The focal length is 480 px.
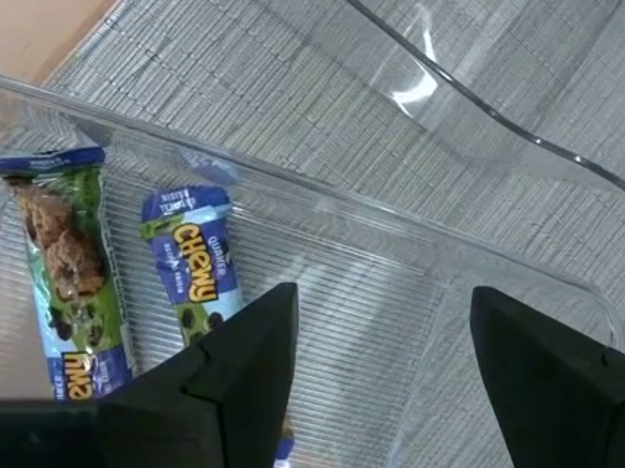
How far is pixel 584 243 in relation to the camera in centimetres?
24.7

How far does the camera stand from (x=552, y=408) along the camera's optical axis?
7.0 cm

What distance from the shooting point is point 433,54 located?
22.8 cm

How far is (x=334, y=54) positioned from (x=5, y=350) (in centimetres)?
19.7

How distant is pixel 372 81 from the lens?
22.6 centimetres

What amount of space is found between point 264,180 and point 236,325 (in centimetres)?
14.6

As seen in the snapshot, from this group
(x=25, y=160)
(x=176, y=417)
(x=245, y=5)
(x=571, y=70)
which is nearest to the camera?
(x=176, y=417)

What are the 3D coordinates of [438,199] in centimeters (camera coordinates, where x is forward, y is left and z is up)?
(23.5, -6.4, 1.7)

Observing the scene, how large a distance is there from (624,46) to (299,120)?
0.593 feet

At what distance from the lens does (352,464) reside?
24.2 cm

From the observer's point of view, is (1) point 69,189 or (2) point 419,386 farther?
(2) point 419,386

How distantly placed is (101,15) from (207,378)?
0.652 feet

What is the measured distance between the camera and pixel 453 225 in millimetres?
238

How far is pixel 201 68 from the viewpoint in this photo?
216 mm

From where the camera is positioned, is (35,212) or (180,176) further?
(180,176)

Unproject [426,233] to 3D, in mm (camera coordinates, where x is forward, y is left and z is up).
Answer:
(236, -58, 0)

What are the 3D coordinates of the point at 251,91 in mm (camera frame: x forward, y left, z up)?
(220, 28, 66)

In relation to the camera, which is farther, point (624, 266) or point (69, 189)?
point (624, 266)

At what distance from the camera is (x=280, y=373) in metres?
0.089

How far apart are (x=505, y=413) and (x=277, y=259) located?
153 millimetres

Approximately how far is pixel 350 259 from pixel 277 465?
0.108m

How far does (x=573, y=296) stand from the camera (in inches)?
9.82

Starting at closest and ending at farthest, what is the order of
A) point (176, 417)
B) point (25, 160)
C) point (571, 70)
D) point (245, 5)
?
point (176, 417) < point (25, 160) < point (245, 5) < point (571, 70)
